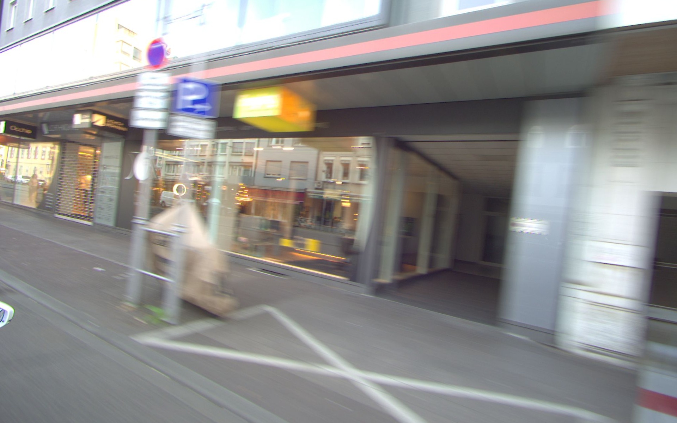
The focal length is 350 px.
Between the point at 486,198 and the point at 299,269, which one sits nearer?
the point at 299,269

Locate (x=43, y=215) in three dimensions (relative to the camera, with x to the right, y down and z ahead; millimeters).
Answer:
(-12196, -218, 14288)

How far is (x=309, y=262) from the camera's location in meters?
9.57

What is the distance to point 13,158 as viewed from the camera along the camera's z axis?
19.2 m

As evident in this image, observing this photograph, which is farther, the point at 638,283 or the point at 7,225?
the point at 7,225

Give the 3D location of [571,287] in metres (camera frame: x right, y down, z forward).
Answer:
(3.28, 0.91, 4.94)

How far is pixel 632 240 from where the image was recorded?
4573mm

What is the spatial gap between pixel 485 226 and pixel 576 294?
1100 centimetres

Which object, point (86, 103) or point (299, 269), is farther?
point (86, 103)

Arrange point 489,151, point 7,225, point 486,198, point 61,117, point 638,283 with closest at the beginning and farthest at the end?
point 638,283 < point 489,151 < point 7,225 < point 61,117 < point 486,198

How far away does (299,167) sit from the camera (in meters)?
13.4

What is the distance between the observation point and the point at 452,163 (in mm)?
8831

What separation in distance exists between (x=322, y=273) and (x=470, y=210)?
971 centimetres

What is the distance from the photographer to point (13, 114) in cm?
1192

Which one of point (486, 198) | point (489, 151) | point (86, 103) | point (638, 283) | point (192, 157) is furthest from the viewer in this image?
point (486, 198)

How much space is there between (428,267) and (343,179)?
5.98 metres

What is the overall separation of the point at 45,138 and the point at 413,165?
15211 millimetres

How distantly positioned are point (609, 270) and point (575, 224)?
70 cm

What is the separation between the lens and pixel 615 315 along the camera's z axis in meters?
4.55

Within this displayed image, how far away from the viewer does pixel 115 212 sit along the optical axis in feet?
37.3

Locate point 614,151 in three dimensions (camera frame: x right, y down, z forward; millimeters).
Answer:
(3710, -906, 4698)

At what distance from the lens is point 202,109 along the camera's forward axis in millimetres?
4134

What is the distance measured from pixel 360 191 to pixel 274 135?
5.80m
